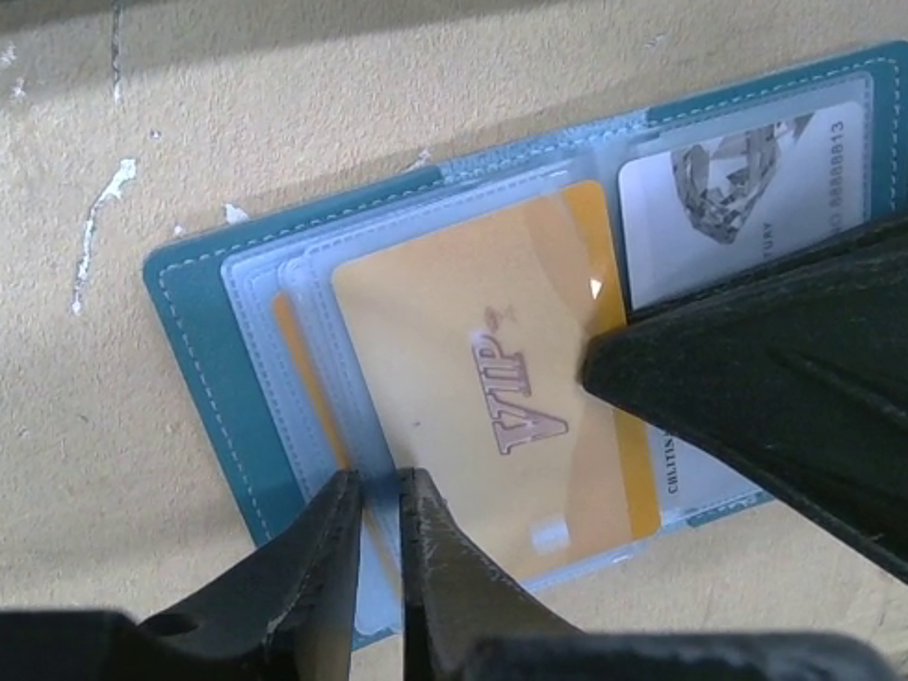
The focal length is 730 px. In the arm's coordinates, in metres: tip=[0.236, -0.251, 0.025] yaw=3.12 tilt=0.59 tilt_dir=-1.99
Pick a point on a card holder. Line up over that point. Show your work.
Card holder: at (197, 340)
Where the gripper would land: (377, 480)
Error right in the picture ≈ -0.034 m
Error up in the picture ≈ 0.030 m
Picture right, in the arm's axes = (cos(yaw), sin(yaw)) = (cos(3.12), sin(3.12)) = (-1.000, 0.022)
Picture up, in the arm's axes = (-sin(yaw), cos(yaw)) = (-0.022, -1.000)
Move = error right × picture right + error up × picture up = -0.034 × (-1.000, 0.022) + 0.030 × (-0.022, -1.000) = (0.033, -0.031) m
Target = tip + move = (0.236, -0.251) + (0.033, -0.031) = (0.269, -0.282) m
Length of the move = √(0.033² + (-0.031)²) = 0.045 m
Already lined up (within 0.02 m)? 0.045 ≥ 0.02, so no
